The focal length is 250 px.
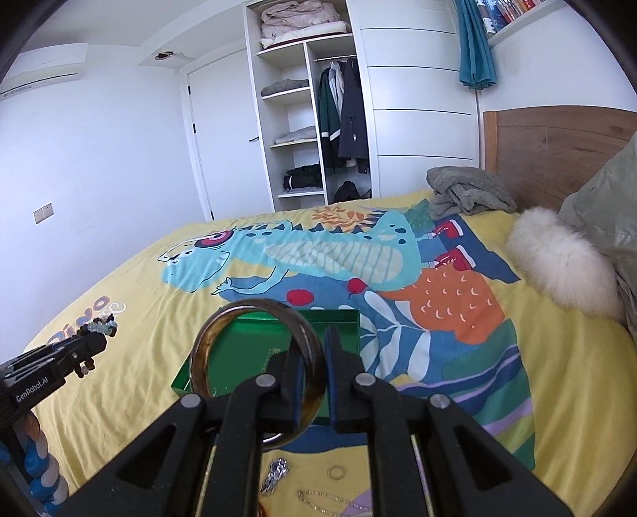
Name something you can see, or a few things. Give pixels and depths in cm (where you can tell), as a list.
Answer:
- thin ring (337, 472)
- grey cloth (470, 191): 62.3 cm
- headboard (557, 151)
- white fluffy cushion (557, 259)
- brown bangle (255, 354)
- tray (350, 318): 45.9 cm

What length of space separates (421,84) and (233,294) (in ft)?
4.961

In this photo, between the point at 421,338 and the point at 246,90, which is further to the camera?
the point at 246,90

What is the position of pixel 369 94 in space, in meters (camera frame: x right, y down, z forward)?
(0.326, -1.047, 1.173)

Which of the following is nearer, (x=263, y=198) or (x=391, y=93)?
(x=391, y=93)

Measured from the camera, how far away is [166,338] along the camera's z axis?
1.551ft

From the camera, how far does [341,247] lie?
29.25 inches

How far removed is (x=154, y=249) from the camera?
1.070 m

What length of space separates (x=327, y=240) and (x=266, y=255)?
20.7cm

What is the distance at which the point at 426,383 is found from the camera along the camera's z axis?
1.006 ft

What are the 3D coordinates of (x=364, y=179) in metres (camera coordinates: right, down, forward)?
(0.377, -0.667, 1.746)

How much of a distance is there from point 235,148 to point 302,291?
6.855 ft

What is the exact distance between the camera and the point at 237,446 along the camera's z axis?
45 millimetres

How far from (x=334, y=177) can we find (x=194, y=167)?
64.01 inches

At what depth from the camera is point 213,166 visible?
2.242 meters

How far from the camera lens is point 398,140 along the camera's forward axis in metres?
1.284

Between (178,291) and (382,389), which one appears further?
(178,291)

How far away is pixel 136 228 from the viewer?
1709 mm
